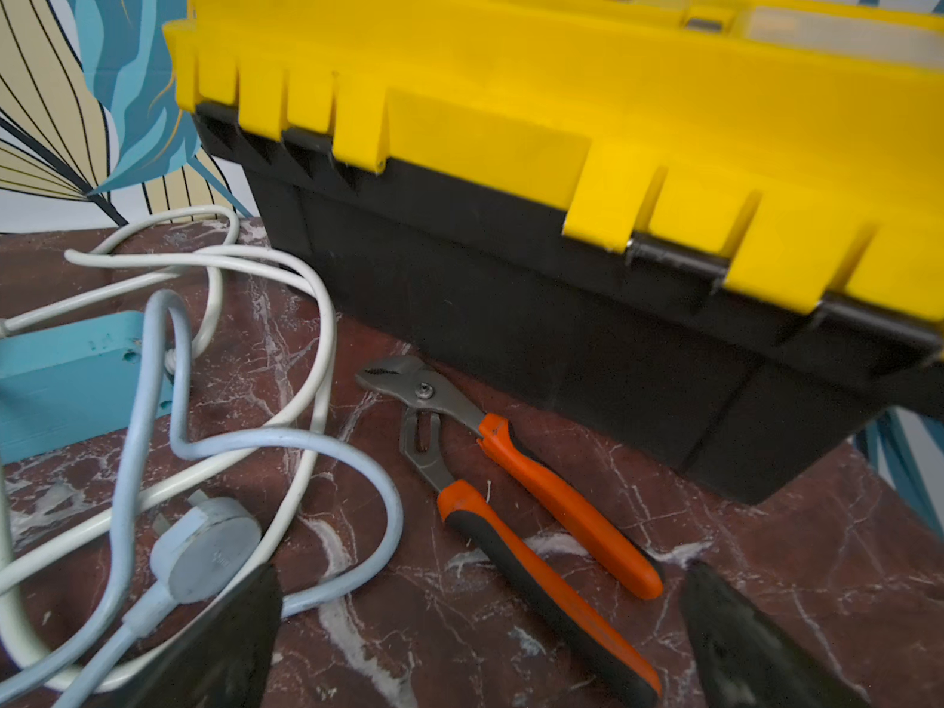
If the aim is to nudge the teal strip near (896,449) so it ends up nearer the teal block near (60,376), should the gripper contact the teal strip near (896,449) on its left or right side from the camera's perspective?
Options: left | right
right
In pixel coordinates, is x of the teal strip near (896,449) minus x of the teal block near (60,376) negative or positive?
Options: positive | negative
positive
